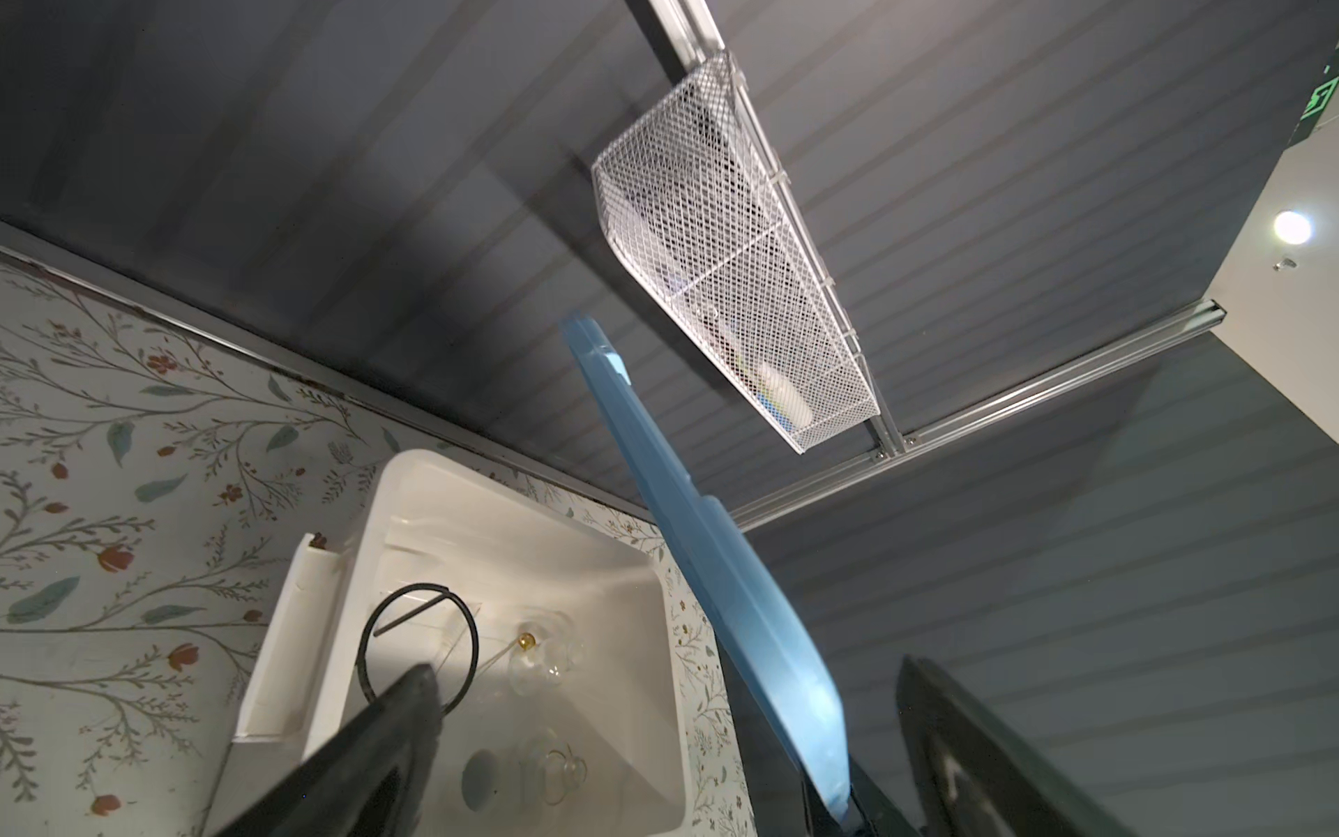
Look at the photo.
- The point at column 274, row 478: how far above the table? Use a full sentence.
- Relative to the table, the height of the point at column 274, row 478 is 0.0 in.
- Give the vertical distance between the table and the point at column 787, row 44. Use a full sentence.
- Measured up from the table, the point at column 787, row 44 is at 19.9 in.
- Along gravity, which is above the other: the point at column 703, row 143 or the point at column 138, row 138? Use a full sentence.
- Of the point at column 703, row 143 and the point at column 138, row 138, the point at column 703, row 143 is higher.
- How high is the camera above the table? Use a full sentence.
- The camera is 17.7 in above the table.
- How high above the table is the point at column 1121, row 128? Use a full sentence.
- Relative to the table, the height of the point at column 1121, row 128 is 29.6 in.
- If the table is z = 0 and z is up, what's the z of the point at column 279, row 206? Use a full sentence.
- Measured up from the table, the point at column 279, row 206 is at 4.9 in.
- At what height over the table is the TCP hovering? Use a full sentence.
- To bring its tips level with the table, the hand must descend 15.4 in.
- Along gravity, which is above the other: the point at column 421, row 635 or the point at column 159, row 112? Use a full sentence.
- Of the point at column 421, row 635 and the point at column 159, row 112, the point at column 159, row 112 is higher.
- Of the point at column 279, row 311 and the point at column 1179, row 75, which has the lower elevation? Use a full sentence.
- Of the point at column 279, row 311 and the point at column 1179, row 75, the point at column 279, row 311 is lower.
